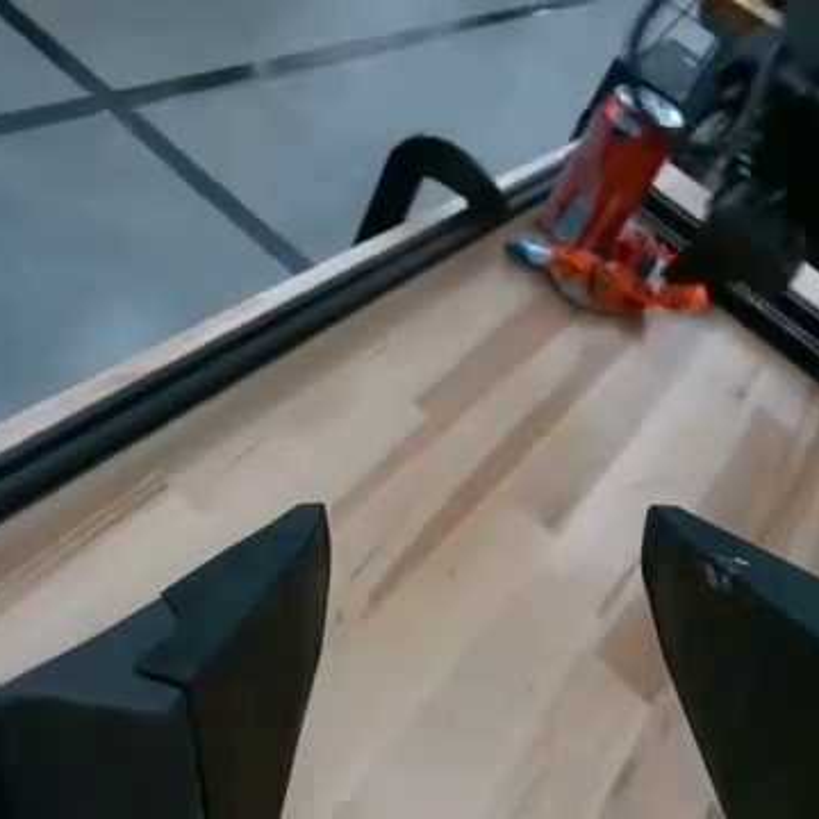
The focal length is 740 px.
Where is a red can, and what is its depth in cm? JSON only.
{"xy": [622, 151], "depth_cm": 54.2}
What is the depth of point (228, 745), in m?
0.066
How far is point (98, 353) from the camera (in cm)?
143.3
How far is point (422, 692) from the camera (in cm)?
33.5
